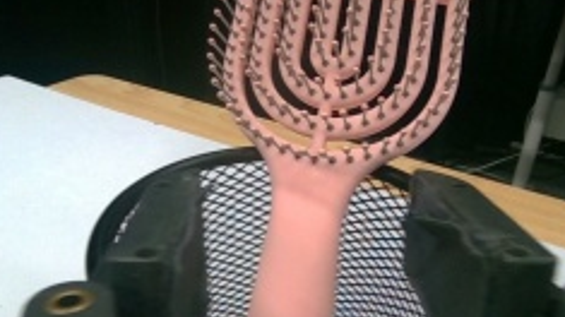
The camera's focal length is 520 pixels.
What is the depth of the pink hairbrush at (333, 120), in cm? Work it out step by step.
Actual size ≈ 5.8 cm
Edges: (227, 105), (429, 134)
Size in the image = sqrt((429 - 227)^2 + (134 - 105)^2) = 204 px
Distance from the camera = focal length * actual size / size in the image = 520 * 5.8 / 204 = 14.8 cm
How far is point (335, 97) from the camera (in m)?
0.15
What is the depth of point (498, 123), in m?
1.49
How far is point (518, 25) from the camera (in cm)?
135.4
